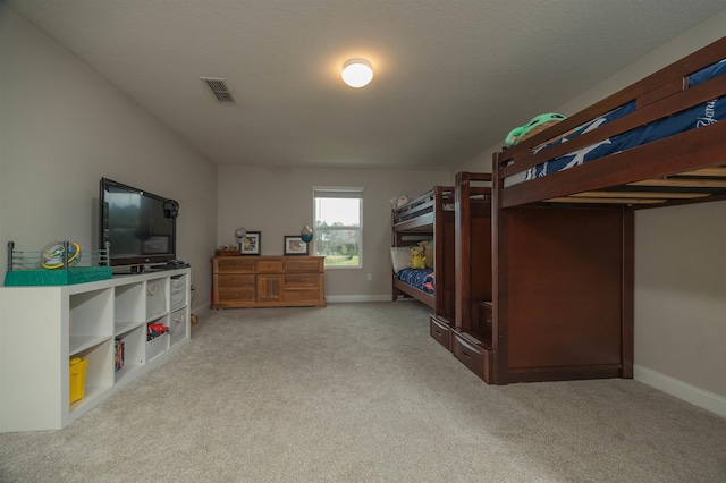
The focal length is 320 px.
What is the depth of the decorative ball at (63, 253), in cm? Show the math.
Edge pixels: (40, 258), (81, 252)
Actual span ~ 21.6 cm
Apparent span = sqrt((81 - 40)**2 + (258 - 252)**2) = 41 px
Distance = focal length * actual span / apparent span = 320 * 21.6 / 41 = 168.6 cm
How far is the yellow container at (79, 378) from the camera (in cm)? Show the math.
Edge pixels: (78, 357), (78, 401)
Actual span ~ 24.0 cm
Apparent span = 401 - 357 = 44 px
Distance = focal length * actual span / apparent span = 320 * 24.0 / 44 = 174.5 cm
